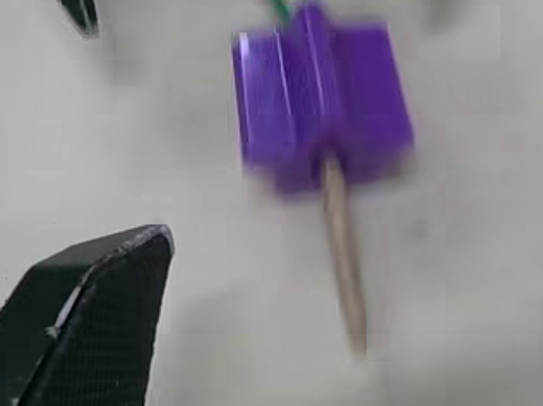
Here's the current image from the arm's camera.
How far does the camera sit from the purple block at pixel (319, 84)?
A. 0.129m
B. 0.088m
A.
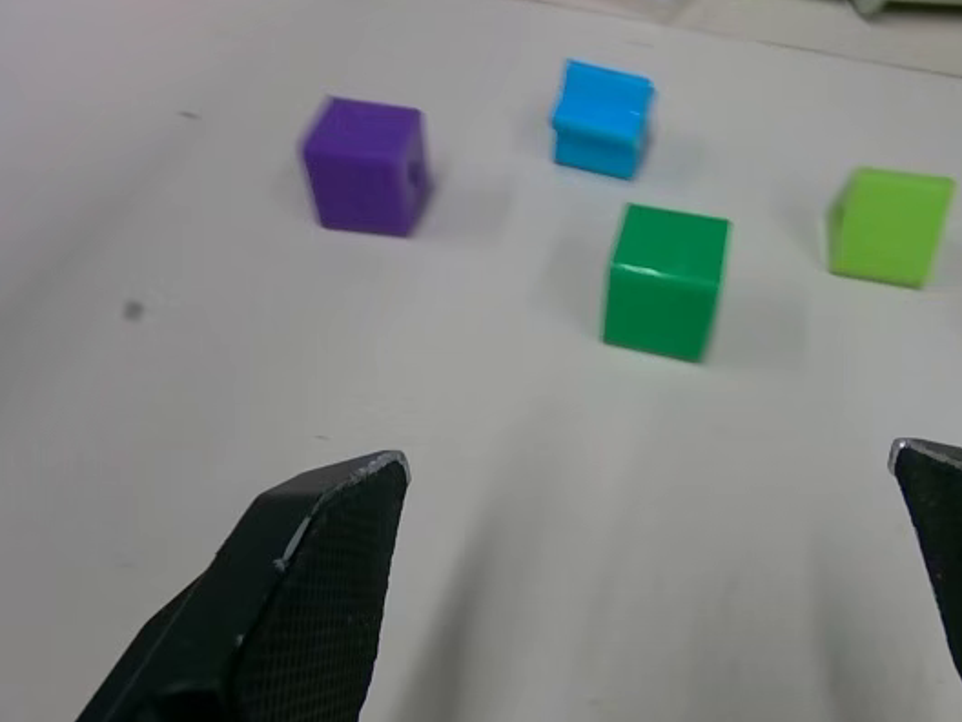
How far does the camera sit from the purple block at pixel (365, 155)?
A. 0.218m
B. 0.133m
A.
